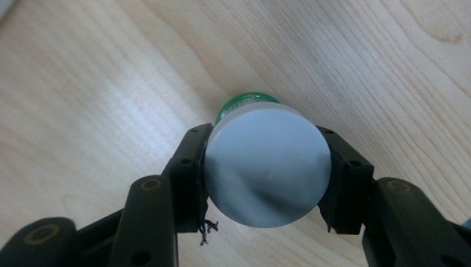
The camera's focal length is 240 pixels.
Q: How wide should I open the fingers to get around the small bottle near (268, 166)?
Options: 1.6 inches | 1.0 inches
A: 1.6 inches
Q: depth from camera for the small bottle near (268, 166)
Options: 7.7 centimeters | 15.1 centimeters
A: 7.7 centimeters
